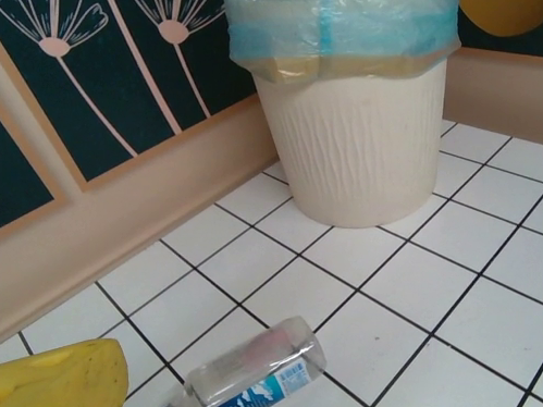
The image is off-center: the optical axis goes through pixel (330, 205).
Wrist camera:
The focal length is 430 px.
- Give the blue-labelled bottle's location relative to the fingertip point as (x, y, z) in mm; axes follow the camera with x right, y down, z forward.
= (-78, 121, 277)
